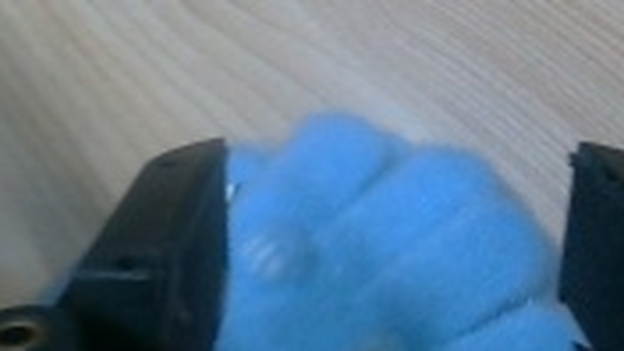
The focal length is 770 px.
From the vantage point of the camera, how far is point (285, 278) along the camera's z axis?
142 mm

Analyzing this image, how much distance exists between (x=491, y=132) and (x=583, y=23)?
0.04 meters

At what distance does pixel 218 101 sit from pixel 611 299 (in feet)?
0.39

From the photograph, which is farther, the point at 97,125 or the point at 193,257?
the point at 97,125

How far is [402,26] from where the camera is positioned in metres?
0.19

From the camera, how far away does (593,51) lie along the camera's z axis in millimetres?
185

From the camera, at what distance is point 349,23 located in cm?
19.7

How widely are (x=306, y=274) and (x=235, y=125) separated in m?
0.05

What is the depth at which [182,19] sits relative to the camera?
0.20m

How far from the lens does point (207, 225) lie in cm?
9.2

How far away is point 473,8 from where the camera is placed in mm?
195

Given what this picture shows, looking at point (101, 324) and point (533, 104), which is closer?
point (101, 324)

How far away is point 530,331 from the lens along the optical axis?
5.58 inches

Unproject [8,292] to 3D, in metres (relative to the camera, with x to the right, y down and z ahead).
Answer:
(-0.066, 0.026, 0.169)

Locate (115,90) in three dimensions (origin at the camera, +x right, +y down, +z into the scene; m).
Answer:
(-0.049, -0.021, 0.193)

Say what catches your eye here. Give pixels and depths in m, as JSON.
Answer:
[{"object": "blue toy", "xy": [388, 278], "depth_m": 0.145}]

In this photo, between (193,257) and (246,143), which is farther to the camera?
(246,143)

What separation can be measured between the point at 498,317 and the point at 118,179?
0.300 ft
